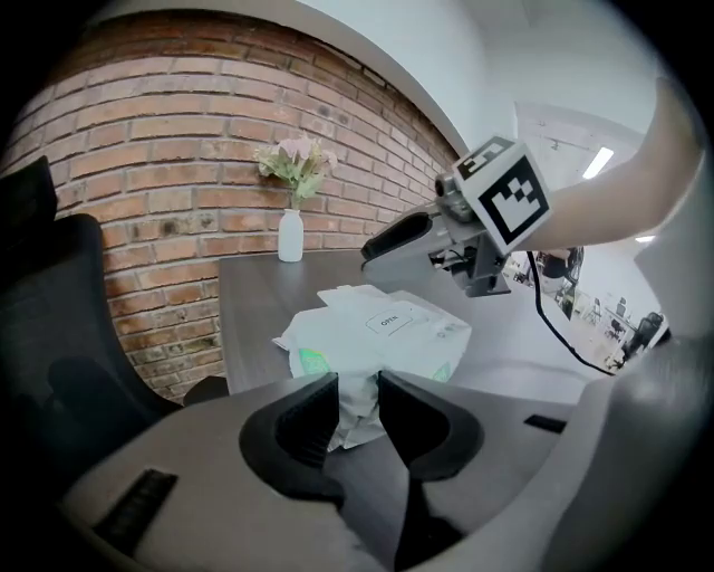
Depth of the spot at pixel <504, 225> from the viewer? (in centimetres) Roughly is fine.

Relative to the camera, the spot at pixel <504, 225> sits at a depth of 9 cm.

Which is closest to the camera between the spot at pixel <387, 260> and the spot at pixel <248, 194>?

Of the spot at pixel <387, 260> and the spot at pixel <248, 194>, the lower depth value goes to the spot at pixel <387, 260>.

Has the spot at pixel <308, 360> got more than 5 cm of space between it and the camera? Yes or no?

yes

